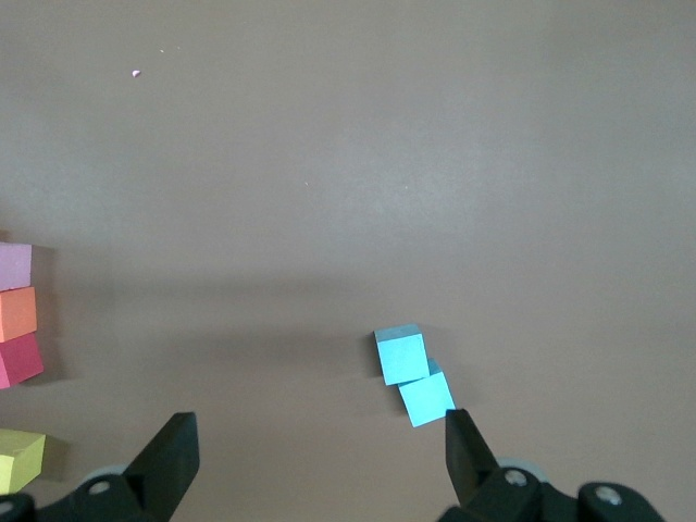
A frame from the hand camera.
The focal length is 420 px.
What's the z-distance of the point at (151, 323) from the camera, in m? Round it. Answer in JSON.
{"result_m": 0.59}
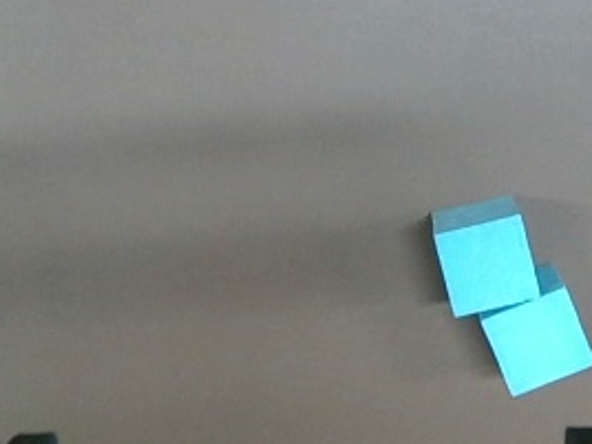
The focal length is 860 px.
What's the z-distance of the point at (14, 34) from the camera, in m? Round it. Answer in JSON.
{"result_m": 0.62}
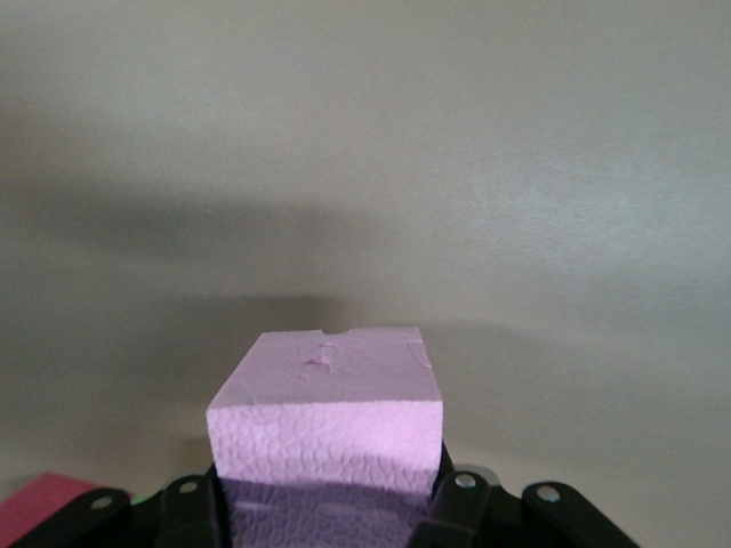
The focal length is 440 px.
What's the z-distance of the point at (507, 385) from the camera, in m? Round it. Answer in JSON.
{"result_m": 0.25}
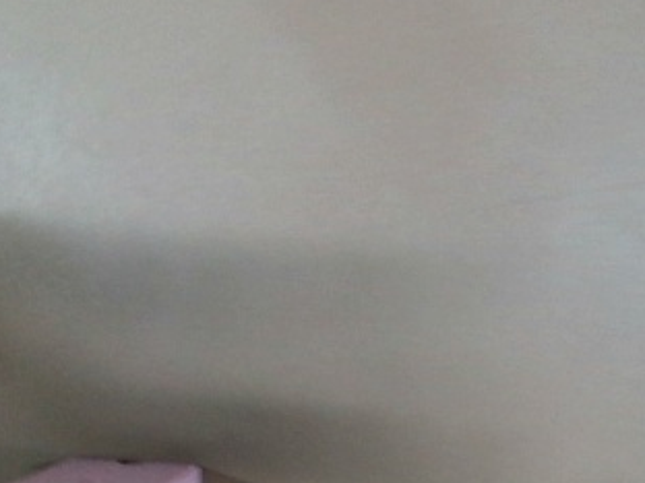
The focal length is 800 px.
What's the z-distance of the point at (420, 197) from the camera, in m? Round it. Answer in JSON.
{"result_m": 0.33}
